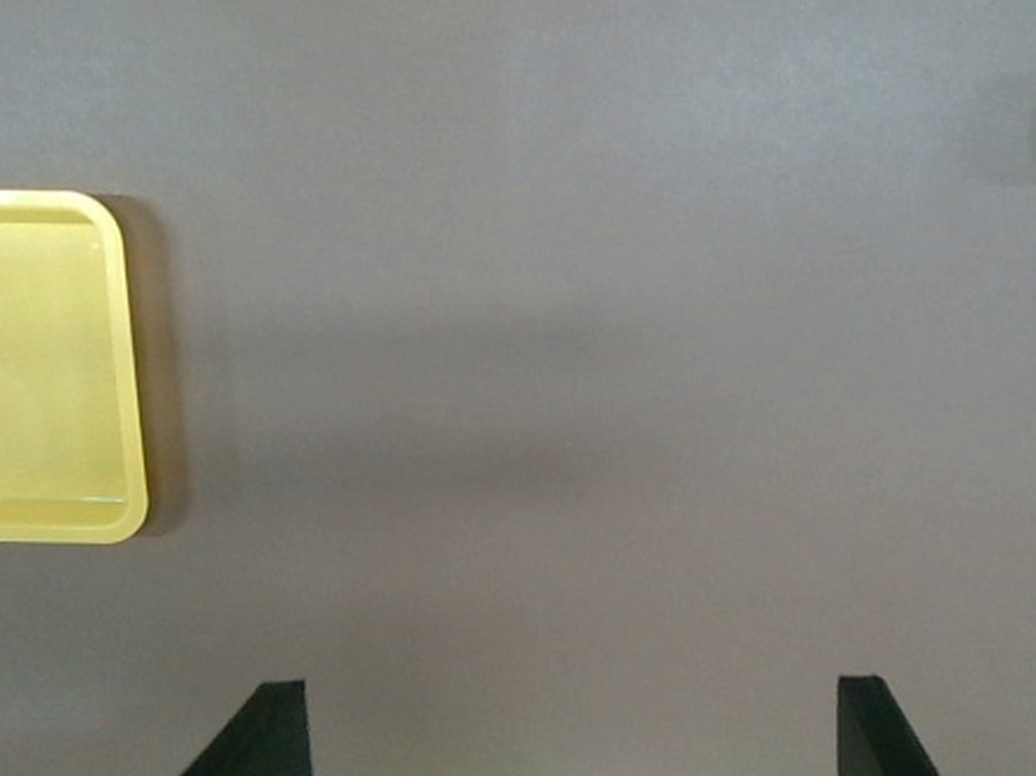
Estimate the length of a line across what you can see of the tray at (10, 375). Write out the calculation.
Real size ≈ 26.6 cm
Opposite edges: (16, 191), (16, 540)
Apparent size = 540 − 191 = 349 px
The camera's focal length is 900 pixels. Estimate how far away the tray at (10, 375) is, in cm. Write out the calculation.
Distance = focal length × real size / apparent size = 900 × 26.6 / 349 = 68.6 cm
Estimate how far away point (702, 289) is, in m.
0.659
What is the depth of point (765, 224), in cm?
64.9
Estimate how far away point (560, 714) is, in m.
0.730
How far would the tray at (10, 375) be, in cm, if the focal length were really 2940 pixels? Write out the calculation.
Distance = focal length × real size / apparent size = 2940 × 26.6 / 349 = 224.1 cm
